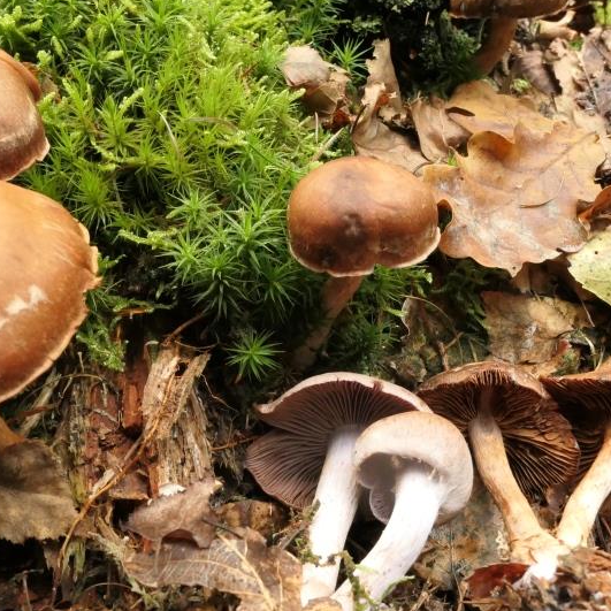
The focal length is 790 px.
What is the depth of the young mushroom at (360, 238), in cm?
27.1
